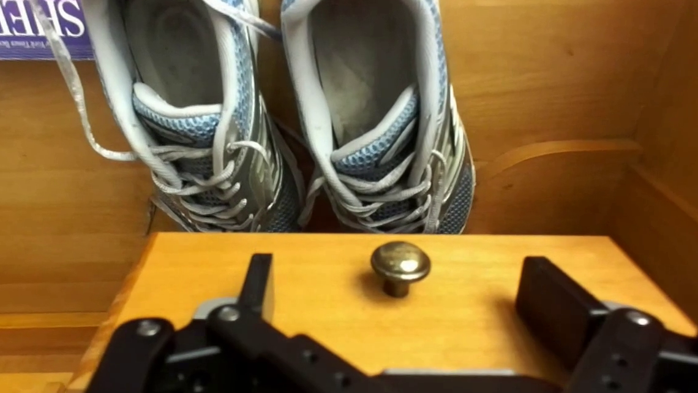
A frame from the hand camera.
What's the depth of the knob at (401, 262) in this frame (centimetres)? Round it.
16 cm
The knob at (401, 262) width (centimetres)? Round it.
2 cm
